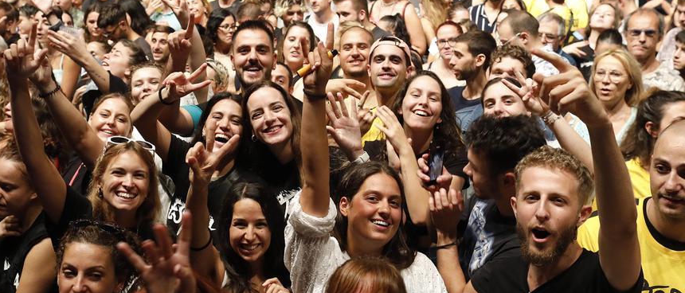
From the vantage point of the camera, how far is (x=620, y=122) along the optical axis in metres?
5.06

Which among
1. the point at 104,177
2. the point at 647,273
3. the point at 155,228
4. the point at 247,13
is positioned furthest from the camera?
the point at 247,13

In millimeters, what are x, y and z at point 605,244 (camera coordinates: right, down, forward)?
(746, 279, 2586)

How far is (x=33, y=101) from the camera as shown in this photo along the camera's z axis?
461cm

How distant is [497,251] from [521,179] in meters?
0.54

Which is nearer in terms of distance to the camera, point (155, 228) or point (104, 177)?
point (155, 228)

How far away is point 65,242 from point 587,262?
1.80m

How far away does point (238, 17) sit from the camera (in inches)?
282

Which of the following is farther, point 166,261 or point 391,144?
point 391,144

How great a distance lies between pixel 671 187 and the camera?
117 inches

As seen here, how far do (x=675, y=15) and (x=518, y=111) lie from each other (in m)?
3.87

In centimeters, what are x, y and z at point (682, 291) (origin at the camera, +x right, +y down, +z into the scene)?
(110, 47, 296)

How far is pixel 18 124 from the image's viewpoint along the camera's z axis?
3442 mm

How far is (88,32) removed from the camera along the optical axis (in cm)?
744

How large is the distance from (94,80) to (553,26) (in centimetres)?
362

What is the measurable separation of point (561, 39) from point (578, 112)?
15.7 ft

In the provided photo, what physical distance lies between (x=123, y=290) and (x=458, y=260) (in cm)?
129

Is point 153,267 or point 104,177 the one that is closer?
point 153,267

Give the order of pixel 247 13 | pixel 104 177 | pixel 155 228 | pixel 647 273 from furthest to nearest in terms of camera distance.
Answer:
pixel 247 13
pixel 104 177
pixel 647 273
pixel 155 228

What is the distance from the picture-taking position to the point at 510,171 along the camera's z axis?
3.56m

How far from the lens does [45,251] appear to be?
3.50m

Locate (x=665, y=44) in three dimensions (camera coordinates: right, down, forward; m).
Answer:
(2.68, -0.85, 7.57)

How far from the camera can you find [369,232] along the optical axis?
11.0ft
